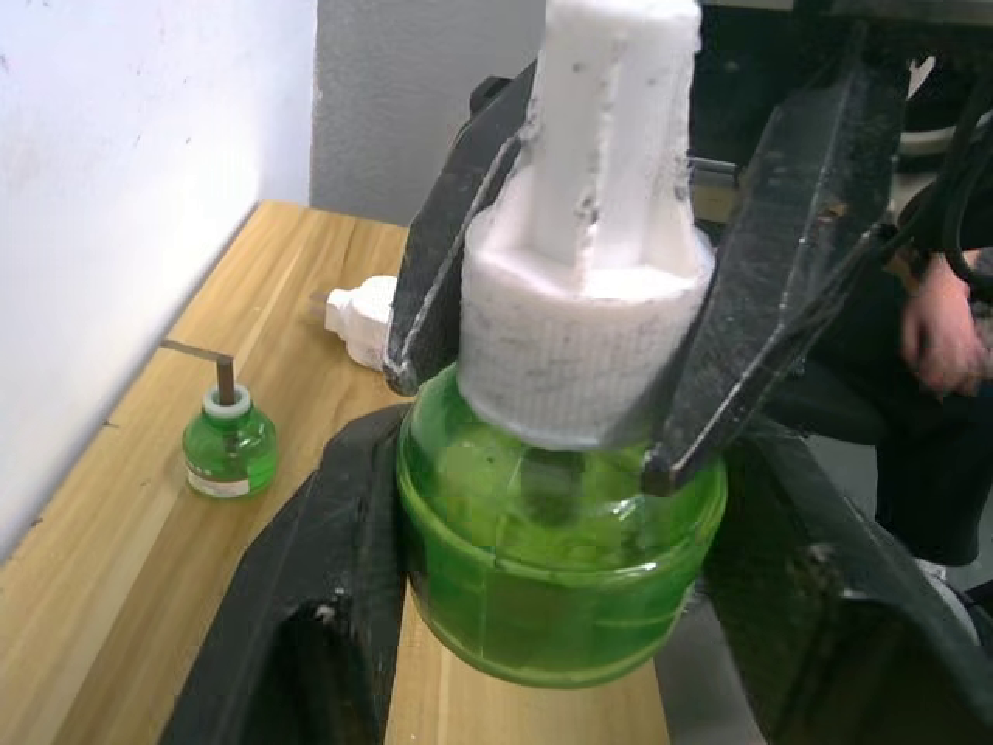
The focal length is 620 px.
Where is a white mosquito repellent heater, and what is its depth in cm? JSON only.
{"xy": [368, 315], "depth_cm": 39.2}
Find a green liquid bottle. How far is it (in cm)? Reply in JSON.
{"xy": [559, 544], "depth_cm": 6.3}
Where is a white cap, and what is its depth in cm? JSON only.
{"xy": [598, 155], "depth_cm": 5.3}
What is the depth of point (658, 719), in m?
0.268
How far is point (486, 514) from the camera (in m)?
0.065
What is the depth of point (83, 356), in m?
0.313
